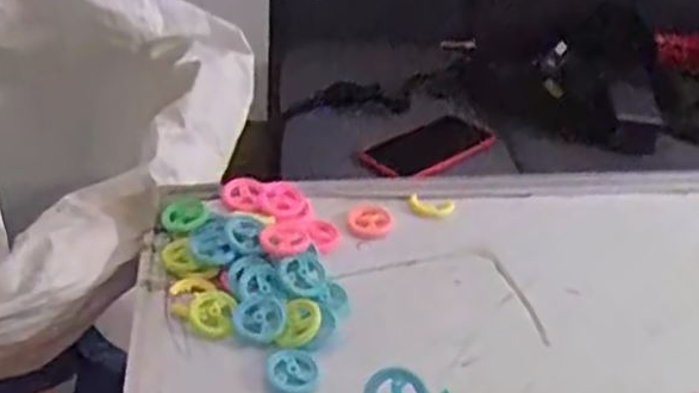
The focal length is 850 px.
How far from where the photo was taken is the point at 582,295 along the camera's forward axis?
1.699ft

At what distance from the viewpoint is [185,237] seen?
535 millimetres

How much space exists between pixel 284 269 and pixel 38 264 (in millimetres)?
147

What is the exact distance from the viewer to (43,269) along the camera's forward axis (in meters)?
0.492

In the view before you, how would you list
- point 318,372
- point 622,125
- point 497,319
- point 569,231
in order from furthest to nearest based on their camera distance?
point 622,125 → point 569,231 → point 497,319 → point 318,372

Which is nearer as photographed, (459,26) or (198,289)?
(198,289)

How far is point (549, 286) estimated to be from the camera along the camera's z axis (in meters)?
0.525

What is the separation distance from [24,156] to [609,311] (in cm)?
65.0

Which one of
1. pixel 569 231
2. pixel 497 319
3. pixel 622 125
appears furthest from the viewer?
pixel 622 125

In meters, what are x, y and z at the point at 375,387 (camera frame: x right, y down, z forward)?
(0.012, 0.088, 0.396)

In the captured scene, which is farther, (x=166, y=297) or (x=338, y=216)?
(x=338, y=216)

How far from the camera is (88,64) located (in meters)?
0.798

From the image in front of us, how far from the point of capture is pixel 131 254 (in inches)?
21.14

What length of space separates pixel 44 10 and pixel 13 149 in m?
0.222

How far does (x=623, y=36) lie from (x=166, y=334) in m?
0.797

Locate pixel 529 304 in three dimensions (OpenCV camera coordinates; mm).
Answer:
(105, 63, 514)

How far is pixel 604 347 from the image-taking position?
0.486 m

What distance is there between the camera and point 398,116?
1.118 m

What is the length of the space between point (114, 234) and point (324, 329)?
16.4 cm

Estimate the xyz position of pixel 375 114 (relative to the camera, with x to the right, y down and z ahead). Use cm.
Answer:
(3.3, -10.5, 110.4)

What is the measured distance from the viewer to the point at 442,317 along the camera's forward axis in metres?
0.500

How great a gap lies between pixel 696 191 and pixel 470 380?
250 mm

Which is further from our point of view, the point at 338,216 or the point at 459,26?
the point at 459,26
